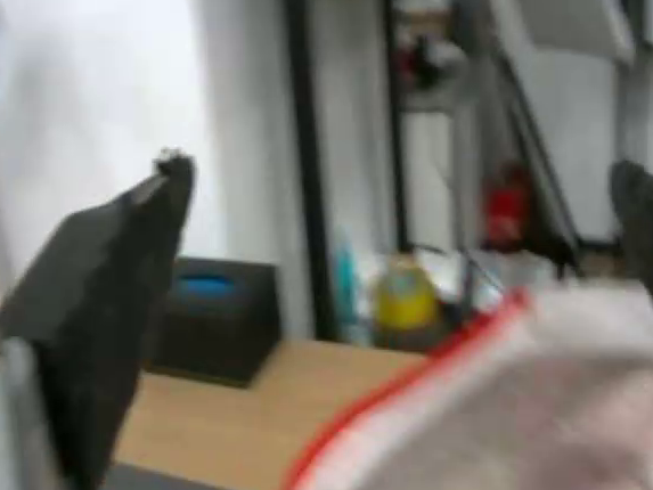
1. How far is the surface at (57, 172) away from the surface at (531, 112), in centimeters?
236.1 centimeters.
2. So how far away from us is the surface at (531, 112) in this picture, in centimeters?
277.2 centimeters.
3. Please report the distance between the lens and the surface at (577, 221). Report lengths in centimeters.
284.5 centimeters.
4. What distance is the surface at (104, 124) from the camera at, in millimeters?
950 millimeters.
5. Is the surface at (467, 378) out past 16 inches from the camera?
No.
